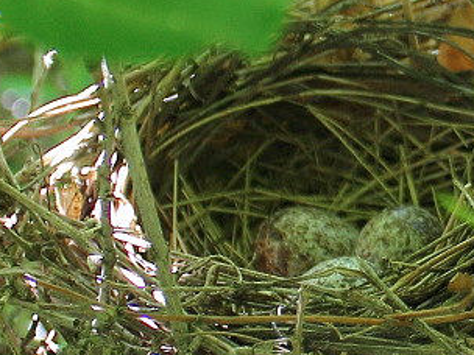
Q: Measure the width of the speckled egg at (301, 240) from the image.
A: about 1.5 cm
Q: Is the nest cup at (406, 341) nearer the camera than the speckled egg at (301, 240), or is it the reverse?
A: the nest cup
